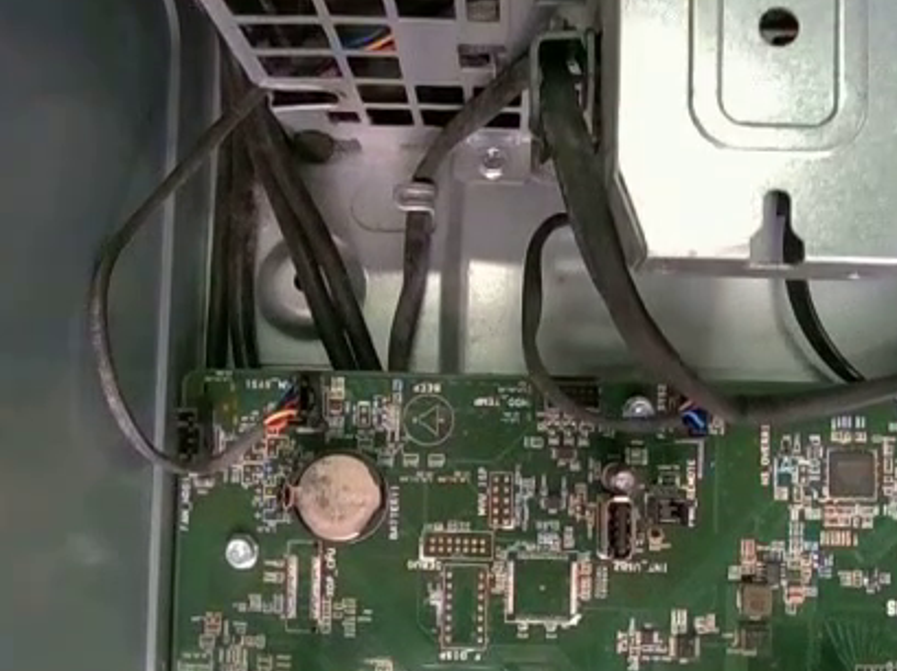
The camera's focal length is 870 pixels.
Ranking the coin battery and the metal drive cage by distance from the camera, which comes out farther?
the coin battery

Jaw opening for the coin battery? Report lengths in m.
0.020 m

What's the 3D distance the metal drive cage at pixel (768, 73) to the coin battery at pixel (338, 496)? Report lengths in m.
0.127 m

